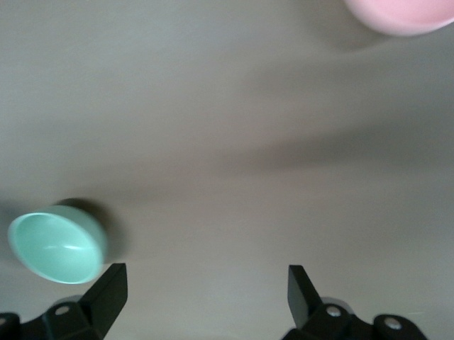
camera to the green bowl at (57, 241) distance pls
[a] 0.292 metres
[b] 0.432 metres
Answer: b
Where's the green bowl relative to the claw, left or right?
[a] right
[b] left
Answer: b
